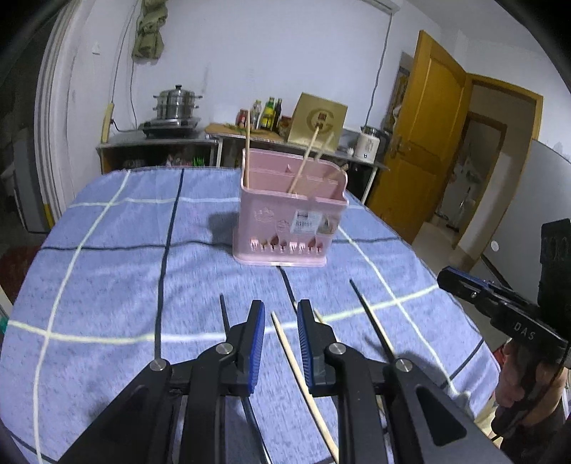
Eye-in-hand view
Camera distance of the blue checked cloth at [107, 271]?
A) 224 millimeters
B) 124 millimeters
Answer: A)
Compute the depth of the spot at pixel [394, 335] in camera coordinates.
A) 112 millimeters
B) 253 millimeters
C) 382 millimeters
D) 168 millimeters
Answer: B)
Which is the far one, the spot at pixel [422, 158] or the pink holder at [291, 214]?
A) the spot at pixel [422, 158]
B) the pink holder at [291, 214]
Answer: A)
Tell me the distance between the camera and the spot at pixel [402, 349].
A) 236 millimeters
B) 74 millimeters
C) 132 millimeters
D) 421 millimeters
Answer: A)
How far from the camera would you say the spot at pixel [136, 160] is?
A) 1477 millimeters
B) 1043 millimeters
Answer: B)
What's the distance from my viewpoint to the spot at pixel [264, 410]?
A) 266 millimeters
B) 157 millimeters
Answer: B)
